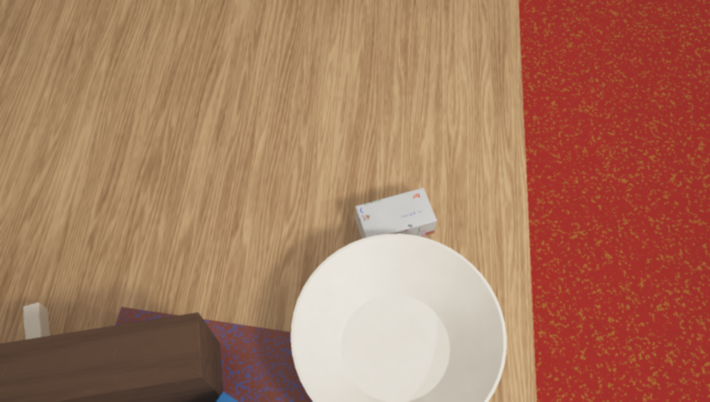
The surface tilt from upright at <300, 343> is 39°.
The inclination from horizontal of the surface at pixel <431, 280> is 50°.
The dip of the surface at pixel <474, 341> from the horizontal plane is 50°.
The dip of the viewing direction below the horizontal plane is 63°.
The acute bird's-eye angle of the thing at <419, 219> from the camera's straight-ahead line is 73°.
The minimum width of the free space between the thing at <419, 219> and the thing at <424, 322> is 19 mm.
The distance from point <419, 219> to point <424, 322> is 100 mm.
